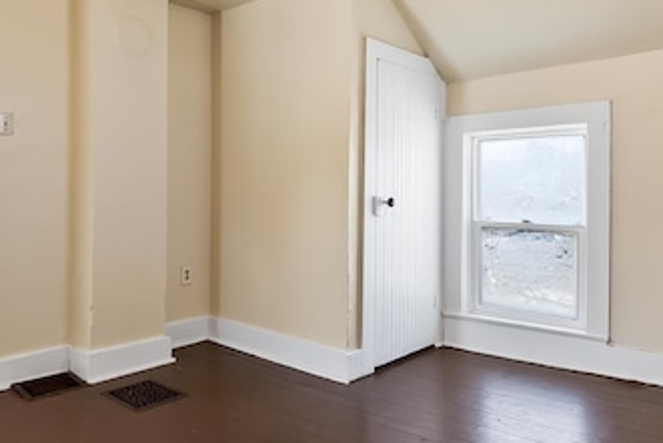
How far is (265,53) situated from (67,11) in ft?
3.98

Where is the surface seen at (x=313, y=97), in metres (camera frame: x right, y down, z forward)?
(-0.12, -0.74, 3.37)

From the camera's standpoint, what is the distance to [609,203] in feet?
11.4

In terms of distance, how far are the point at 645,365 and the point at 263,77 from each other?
288 centimetres

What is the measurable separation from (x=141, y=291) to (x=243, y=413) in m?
1.11

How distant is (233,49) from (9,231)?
189cm

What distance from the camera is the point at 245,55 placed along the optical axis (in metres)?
3.77

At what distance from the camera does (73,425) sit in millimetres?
2481

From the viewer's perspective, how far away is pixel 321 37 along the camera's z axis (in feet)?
10.9

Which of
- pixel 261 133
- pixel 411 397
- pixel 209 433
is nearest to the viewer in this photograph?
pixel 209 433

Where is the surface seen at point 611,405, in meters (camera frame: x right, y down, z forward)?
(1.41, 0.94, 2.94)

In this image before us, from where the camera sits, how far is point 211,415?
2.66 m

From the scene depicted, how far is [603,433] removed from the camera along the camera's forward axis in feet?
8.50

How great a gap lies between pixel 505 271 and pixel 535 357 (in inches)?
23.4

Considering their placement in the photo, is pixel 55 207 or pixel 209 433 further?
pixel 55 207

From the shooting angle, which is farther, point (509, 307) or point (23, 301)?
point (509, 307)

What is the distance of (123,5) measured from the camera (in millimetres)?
3224

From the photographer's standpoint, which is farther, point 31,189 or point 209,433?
point 31,189

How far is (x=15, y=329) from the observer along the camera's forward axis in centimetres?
299

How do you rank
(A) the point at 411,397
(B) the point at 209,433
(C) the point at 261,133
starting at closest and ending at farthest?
(B) the point at 209,433 < (A) the point at 411,397 < (C) the point at 261,133

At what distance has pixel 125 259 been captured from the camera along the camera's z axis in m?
3.27

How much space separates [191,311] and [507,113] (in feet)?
8.42

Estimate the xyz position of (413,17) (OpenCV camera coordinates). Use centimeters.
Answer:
(50, -127, 355)
